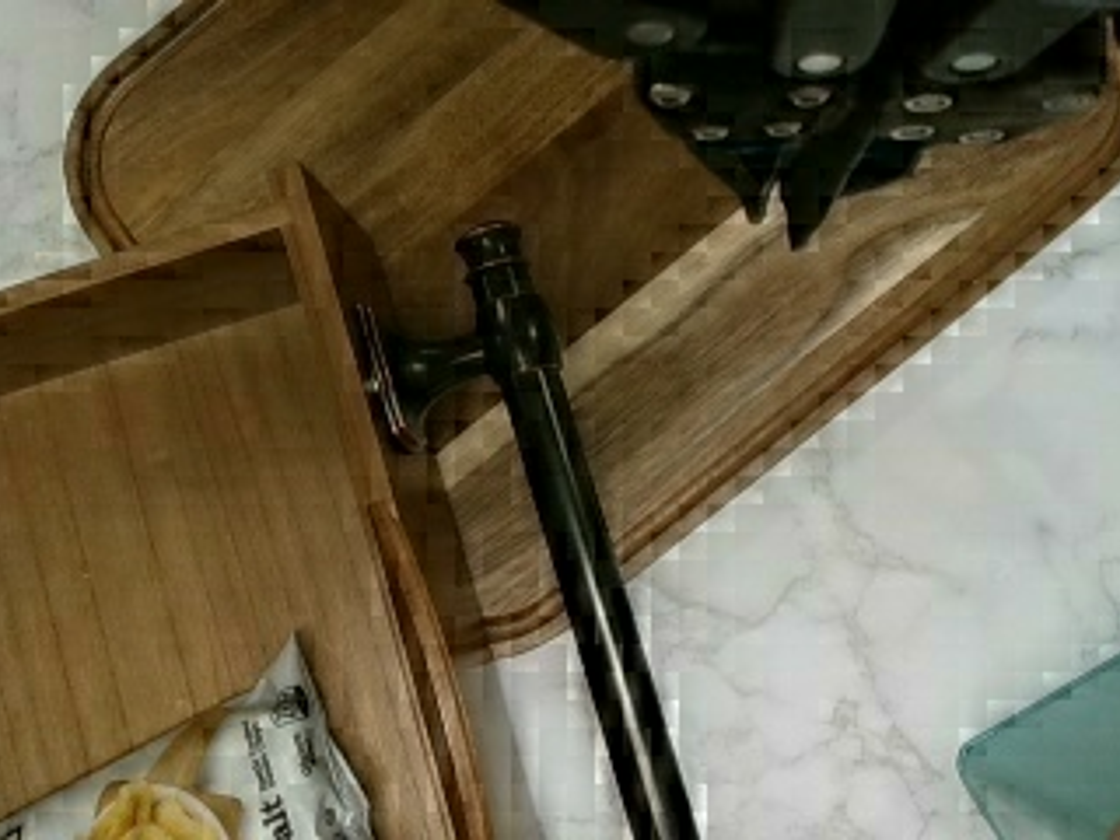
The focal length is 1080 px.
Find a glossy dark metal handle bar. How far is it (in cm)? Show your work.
Pixel: (512, 323)
Edge pixels: (551, 542), (608, 526)
Apparent size = √((608 - 551)² + (542 - 526)²) = 59 px
True size ≈ 2.0 cm
Distance from the camera = focal length · true size / apparent size = 1080 · 2.0 / 59 = 36.6 cm
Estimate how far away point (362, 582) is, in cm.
42.1
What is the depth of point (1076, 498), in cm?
43.4
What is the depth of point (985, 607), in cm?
43.3
